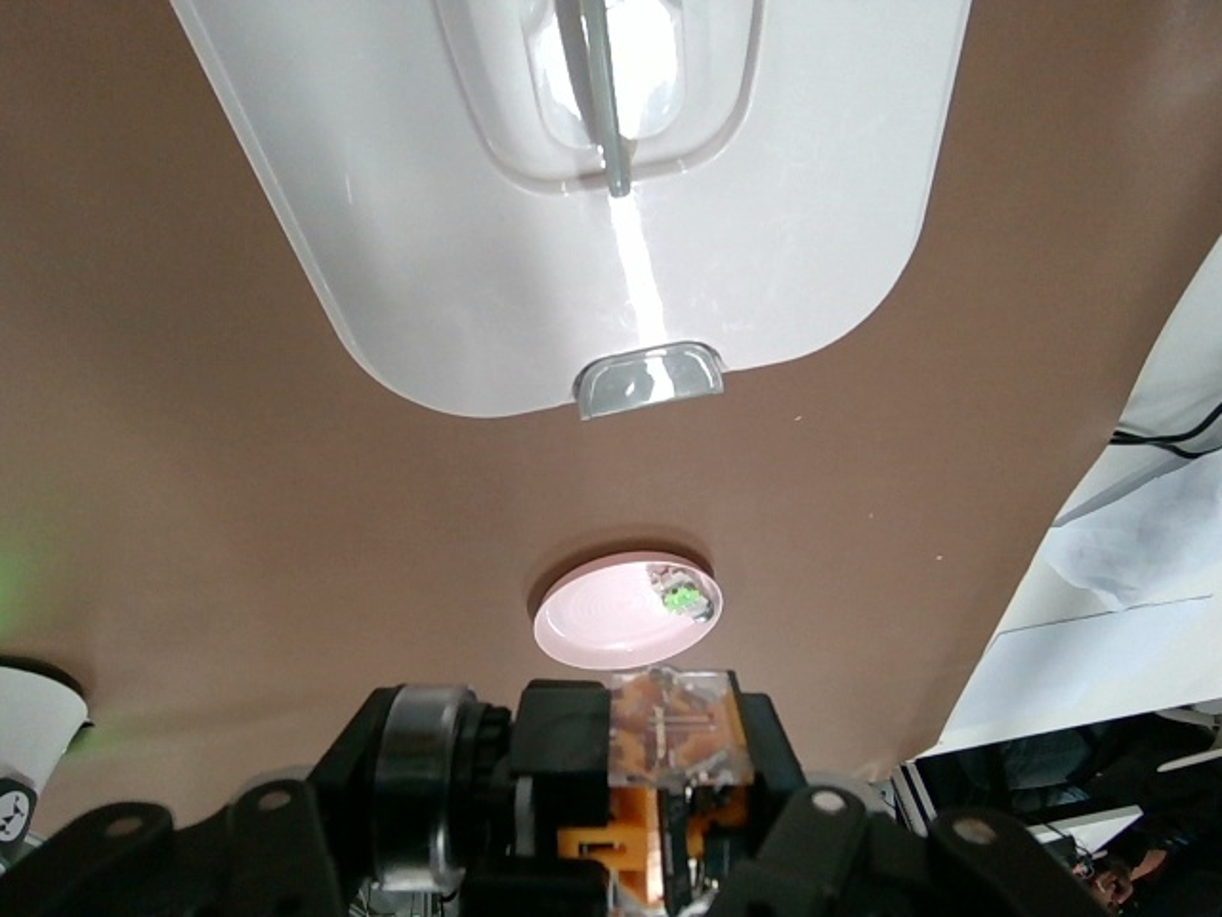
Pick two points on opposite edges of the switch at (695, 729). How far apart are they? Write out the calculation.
Actual span ~ 2.3 cm
Opposite edges: (610, 729), (743, 729)
Span in the image = 743 - 610 = 133 px
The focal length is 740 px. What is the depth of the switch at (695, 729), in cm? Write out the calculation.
Depth = focal length * actual span / span in the image = 740 * 2.3 / 133 = 12.8 cm
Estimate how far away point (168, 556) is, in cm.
57.7
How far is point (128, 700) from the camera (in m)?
0.71
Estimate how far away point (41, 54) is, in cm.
33.0
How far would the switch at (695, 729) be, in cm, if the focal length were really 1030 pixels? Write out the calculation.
Depth = focal length * actual span / span in the image = 1030 * 2.3 / 133 = 17.8 cm
